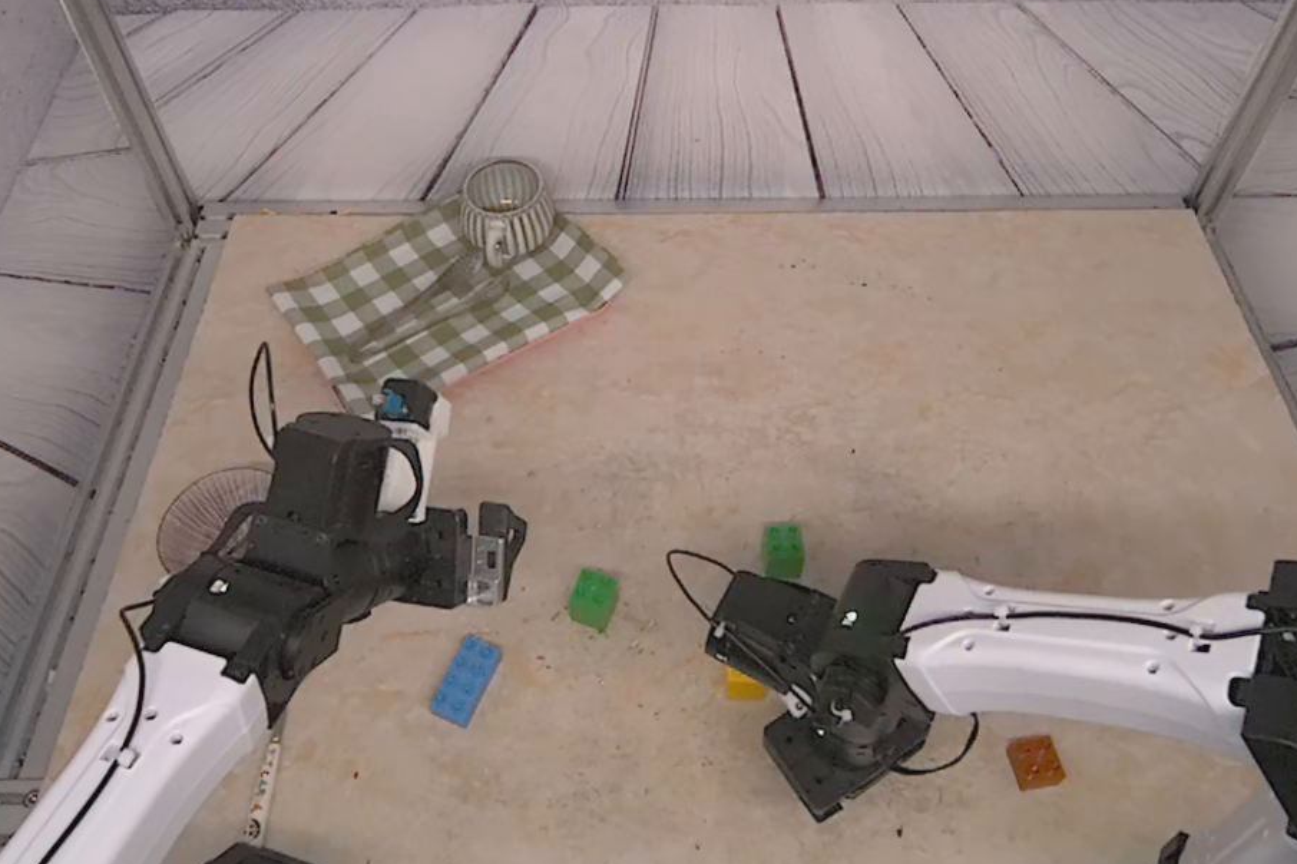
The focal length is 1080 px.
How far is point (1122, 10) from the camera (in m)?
1.09
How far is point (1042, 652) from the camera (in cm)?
53.0
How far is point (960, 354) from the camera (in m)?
1.10
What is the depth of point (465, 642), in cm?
90.0
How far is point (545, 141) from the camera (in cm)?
120.8
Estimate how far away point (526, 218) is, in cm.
113.5
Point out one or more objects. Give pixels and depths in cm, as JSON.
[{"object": "orange lego brick", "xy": [1034, 761], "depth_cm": 82.7}, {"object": "green lego brick loose", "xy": [592, 595], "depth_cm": 90.0}, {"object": "striped ceramic cup", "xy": [508, 214], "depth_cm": 113.1}]
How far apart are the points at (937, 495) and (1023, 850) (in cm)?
29.8
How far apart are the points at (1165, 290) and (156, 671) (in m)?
1.05
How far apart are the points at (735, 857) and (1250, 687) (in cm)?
45.9
